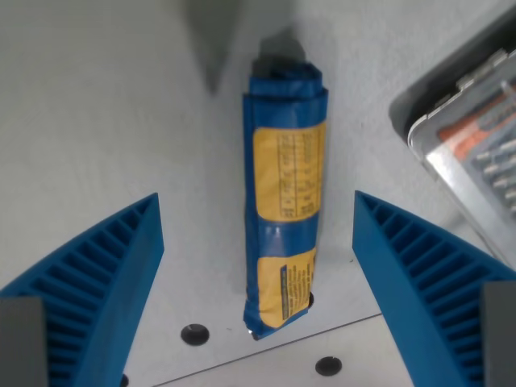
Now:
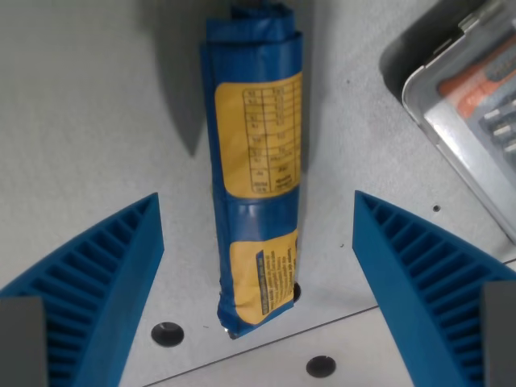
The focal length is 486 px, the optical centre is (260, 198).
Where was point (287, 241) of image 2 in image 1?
[307, 257]
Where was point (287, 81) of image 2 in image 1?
[314, 128]
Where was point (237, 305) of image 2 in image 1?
[261, 311]
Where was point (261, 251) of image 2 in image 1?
[285, 266]
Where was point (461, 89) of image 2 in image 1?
[457, 136]
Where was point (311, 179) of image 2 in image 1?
[327, 204]
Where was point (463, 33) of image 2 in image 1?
[459, 91]
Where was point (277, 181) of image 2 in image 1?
[302, 207]
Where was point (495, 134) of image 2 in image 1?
[485, 171]
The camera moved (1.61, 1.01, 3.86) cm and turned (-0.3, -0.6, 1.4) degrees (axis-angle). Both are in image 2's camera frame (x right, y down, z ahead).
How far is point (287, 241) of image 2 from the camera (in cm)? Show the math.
Match in image 1: (307, 257)
Lens distortion: small
Without the rotation = (307, 257) rotated by (0.3, 0.6, -1.4) degrees = (314, 253)
Shift in x = 314 - 287 = 27 px
Pixels from centre = 314 - 260 = 54 px
Depth = (focal length * move right - pixels from centre * move ahead) / shift = (486 * 1.61 - 54 * 3.86) / 27 = (782.46 - 208.44) / 27 = 574.02 / 27 = 21.3 cm
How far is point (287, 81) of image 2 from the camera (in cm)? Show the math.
Match in image 1: (314, 128)
Lens distortion: small
Without the rotation = (314, 128) rotated by (0.3, 0.6, -1.4) degrees = (317, 124)
Shift in y = 124 - 81 = 43 px
Pixels from centre = 124 - 198 = -74 px
Depth = (focal length * move down - pixels from centre * move ahead) / shift = (486 * 1.01 - (-74) * 3.86) / 43 = (490.86 - (-285.64)) / 43 = 776.5 / 43 = 18.1 cm
